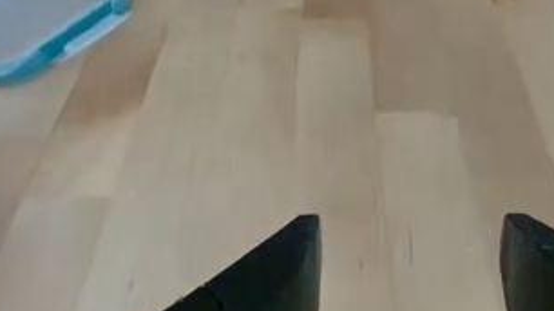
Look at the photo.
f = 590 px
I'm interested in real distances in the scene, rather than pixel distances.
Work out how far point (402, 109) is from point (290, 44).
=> The distance is about 9.8 centimeters.
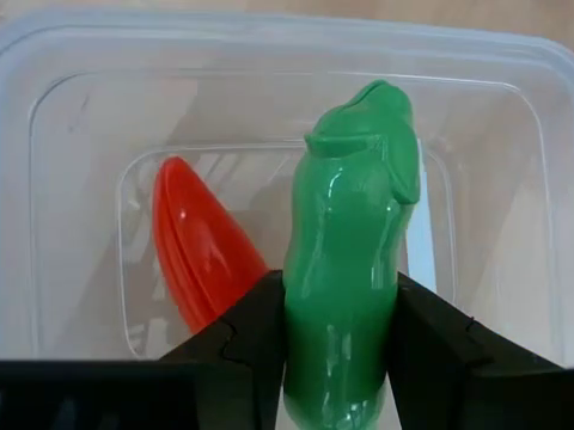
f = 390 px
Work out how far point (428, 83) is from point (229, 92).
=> The distance is about 8.6 centimeters.
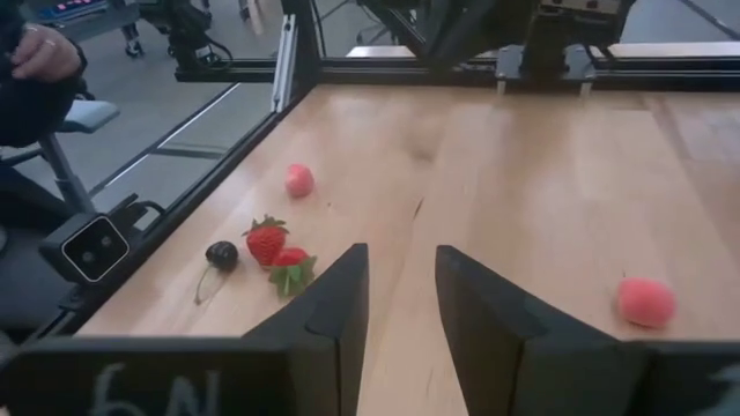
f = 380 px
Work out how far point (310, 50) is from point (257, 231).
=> The distance is about 40.8 centimeters.
